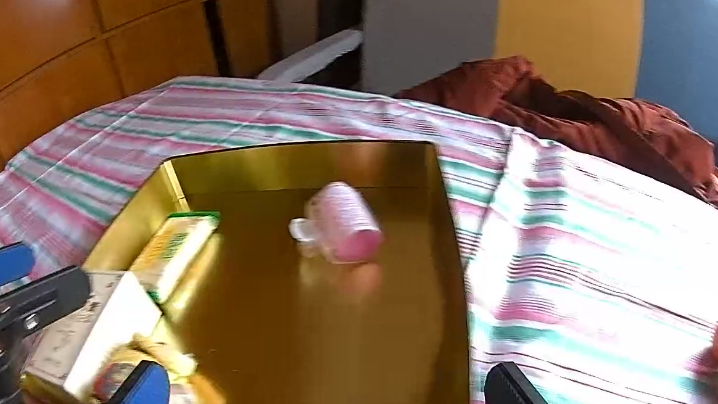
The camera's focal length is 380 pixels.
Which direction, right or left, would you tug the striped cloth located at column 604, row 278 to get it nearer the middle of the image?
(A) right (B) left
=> B
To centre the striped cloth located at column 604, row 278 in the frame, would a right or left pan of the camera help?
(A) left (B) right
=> B
